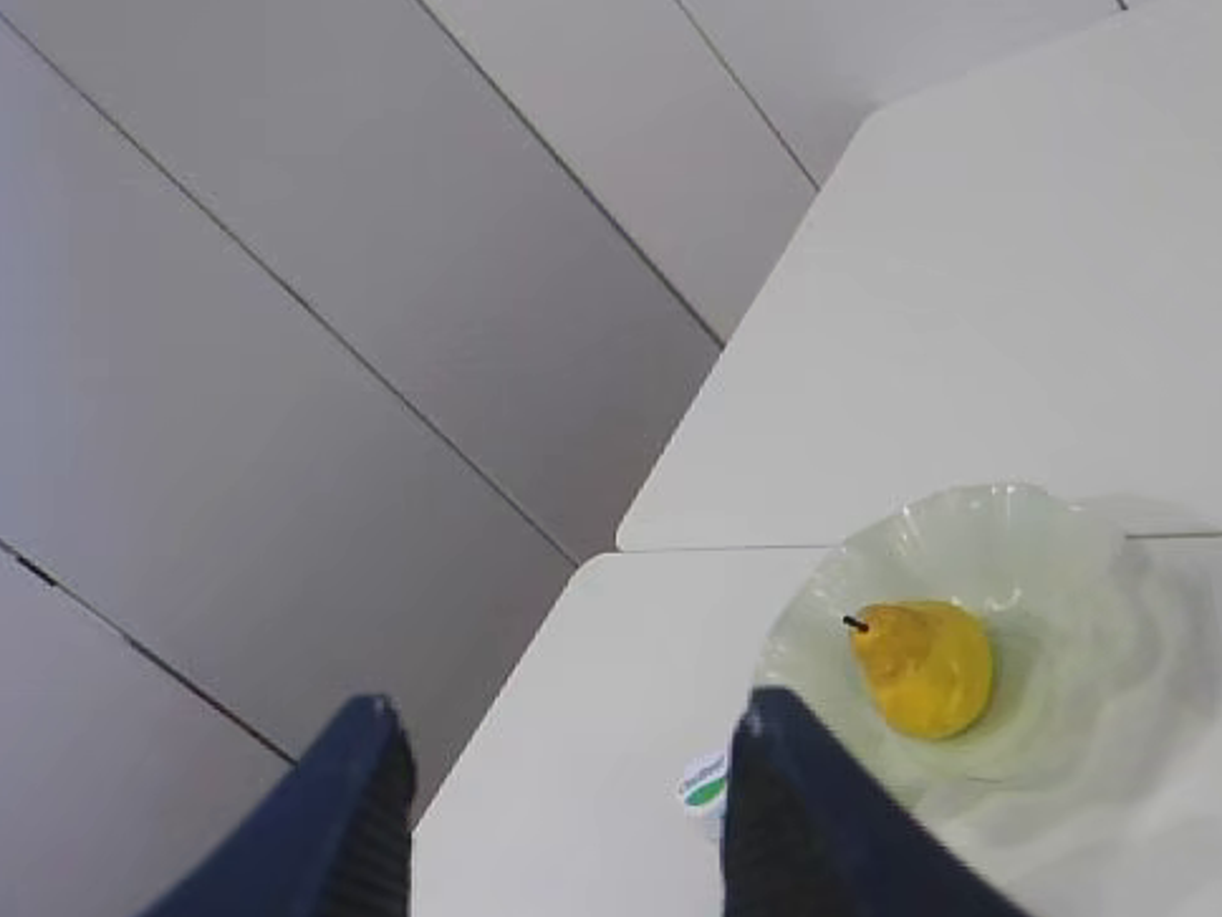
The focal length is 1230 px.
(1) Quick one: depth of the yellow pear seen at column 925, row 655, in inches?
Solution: 25.2
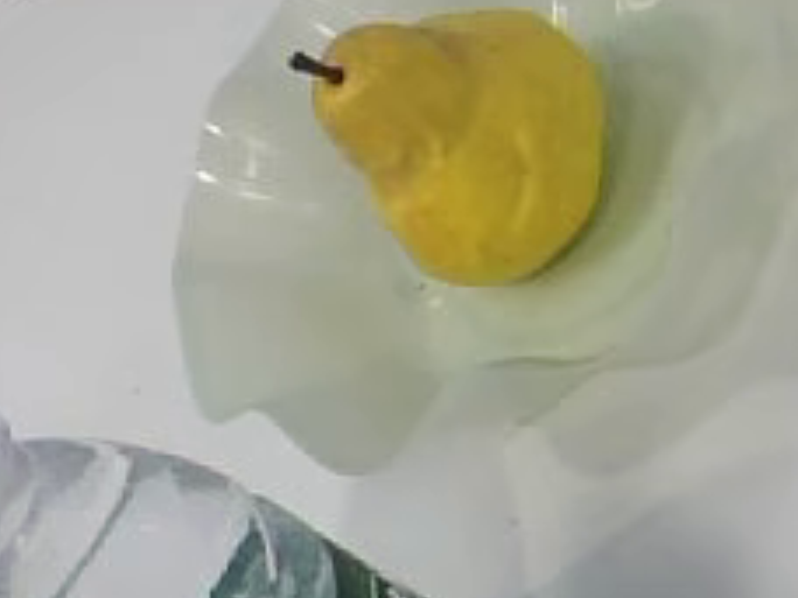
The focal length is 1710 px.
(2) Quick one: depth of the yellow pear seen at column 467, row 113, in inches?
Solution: 17.4
